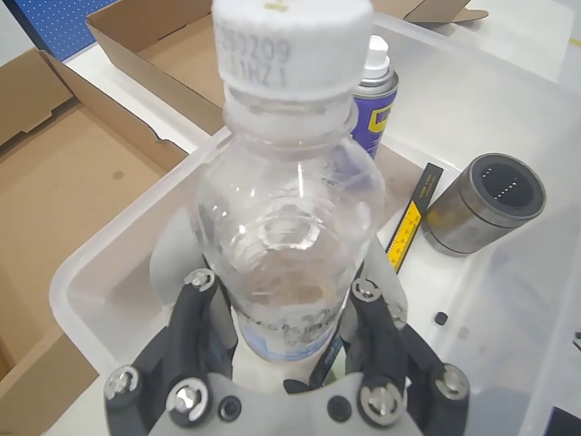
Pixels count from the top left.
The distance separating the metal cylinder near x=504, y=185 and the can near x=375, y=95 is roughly 112 mm.
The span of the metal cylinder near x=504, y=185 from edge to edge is 50 mm.
